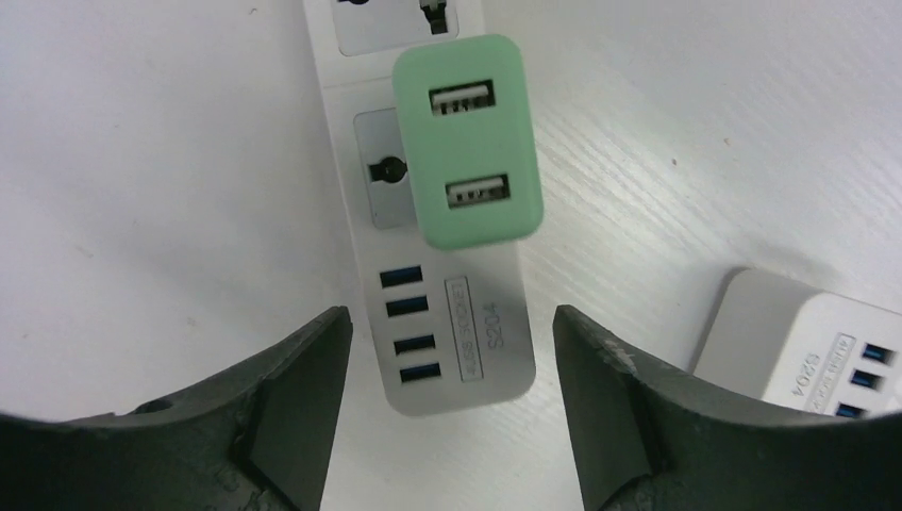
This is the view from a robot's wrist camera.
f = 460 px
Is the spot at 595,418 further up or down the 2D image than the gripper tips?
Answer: down
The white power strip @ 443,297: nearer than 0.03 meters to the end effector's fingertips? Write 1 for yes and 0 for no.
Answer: 1
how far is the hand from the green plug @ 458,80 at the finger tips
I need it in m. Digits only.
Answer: 0.083
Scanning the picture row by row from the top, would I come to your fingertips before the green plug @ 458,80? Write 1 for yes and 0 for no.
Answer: 0
